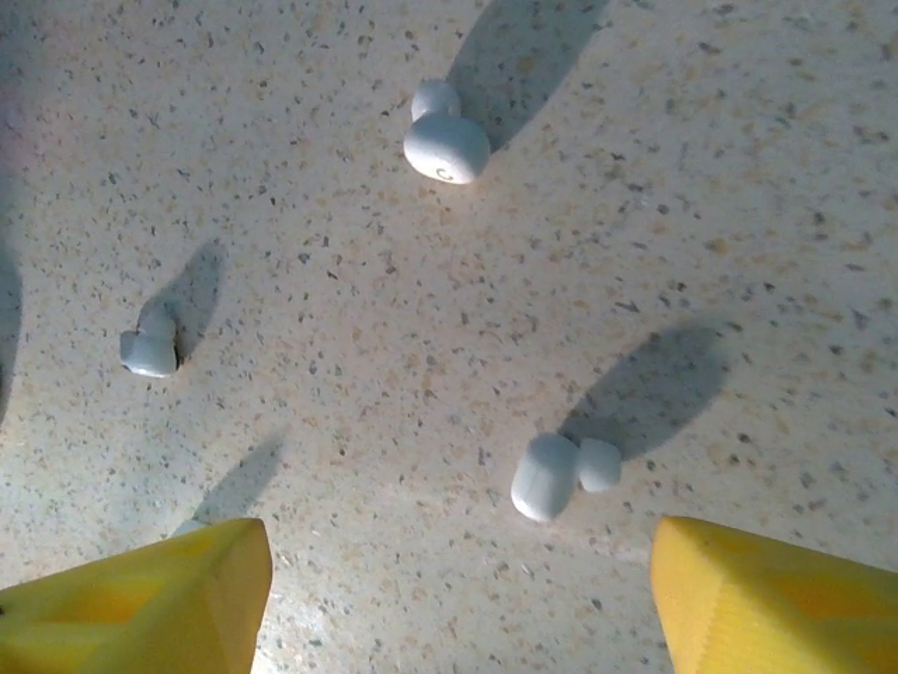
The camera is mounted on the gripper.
**Jaw opening for the white earbud at pixel (446,146) (millimeters)? Answer in a sentence.**
The width of the white earbud at pixel (446,146) is 19 millimetres.

**Can you tell how far the white earbud at pixel (446,146) is from the camera (millimeters)? Answer in a sentence.**
The estimated depth of the white earbud at pixel (446,146) from the camera is 127 millimetres.

